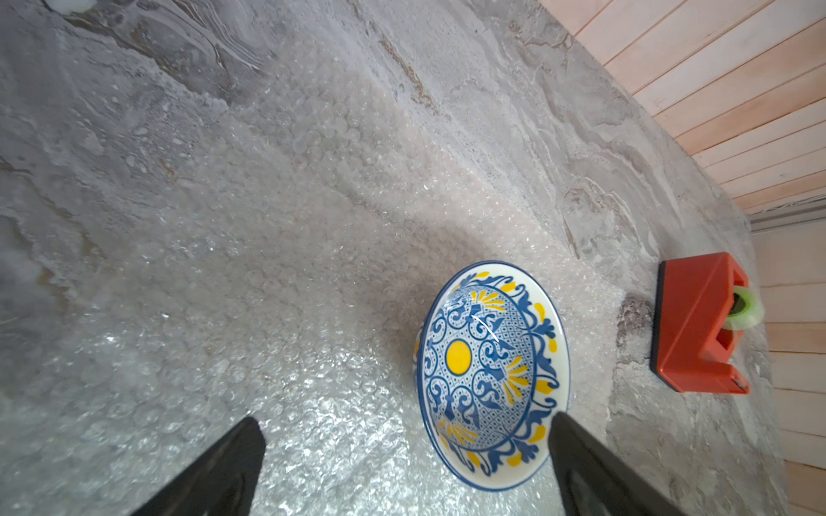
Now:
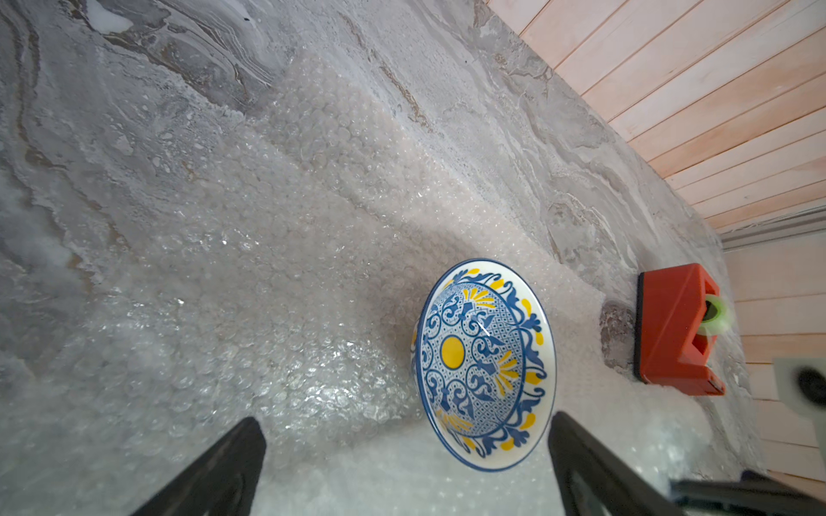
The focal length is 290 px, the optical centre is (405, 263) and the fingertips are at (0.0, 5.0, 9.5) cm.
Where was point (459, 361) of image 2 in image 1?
[465, 367]
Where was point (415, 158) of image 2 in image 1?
[421, 147]
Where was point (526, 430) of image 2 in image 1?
[535, 443]
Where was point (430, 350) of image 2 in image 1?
[434, 355]
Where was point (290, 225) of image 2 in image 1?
[282, 226]
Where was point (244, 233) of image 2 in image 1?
[232, 237]
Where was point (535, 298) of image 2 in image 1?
[549, 302]
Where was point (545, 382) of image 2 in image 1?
[557, 391]
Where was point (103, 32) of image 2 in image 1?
[62, 13]
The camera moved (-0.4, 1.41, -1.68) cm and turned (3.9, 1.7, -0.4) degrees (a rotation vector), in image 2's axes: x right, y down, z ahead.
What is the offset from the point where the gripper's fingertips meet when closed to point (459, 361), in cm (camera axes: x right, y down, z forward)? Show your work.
In image 1: (465, 367)
Lens distortion: small
Without the rotation = (465, 367) rotated by (-3.9, -1.7, 0.4) degrees = (457, 390)
Disparity in y = 390 - 361 = 29 px
Pixels from centre = 390 - 263 = 127 px
Depth = (focal length · move down - pixels from centre · move ahead) / disparity = (290 · 1.41 - 127 · (-1.68)) / 29 = (408.9 - (-213.36)) / 29 = 622.26 / 29 = 21.5 cm
Right of the camera ≈ 4.0 cm
Down from the camera ≈ 6.8 cm
Offset = (right, down, depth) - fingertips = (4.0, 6.8, 21.5) - (0.0, 5.0, 9.5) = (4.0, 1.8, 12.0) cm
Between the fingers? no
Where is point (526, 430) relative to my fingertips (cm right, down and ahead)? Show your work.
In image 1: (535, 443)
Lens distortion: small
Without the rotation = (535, 443) rotated by (-3.9, -1.7, 0.4) degrees = (529, 470)
Disparity in y = 470 - 430 = 40 px
Pixels from centre = 470 - 263 = 207 px
Depth = (focal length · move down - pixels from centre · move ahead) / disparity = (290 · 1.41 - 207 · (-1.68)) / 40 = (408.9 - (-347.76)) / 40 = 756.66 / 40 = 18.9 cm
Right of the camera ≈ 7.9 cm
Down from the camera ≈ 10.2 cm
Offset = (right, down, depth) - fingertips = (7.9, 10.2, 18.9) - (0.0, 5.0, 9.5) = (7.9, 5.2, 9.4) cm
Between the fingers? no
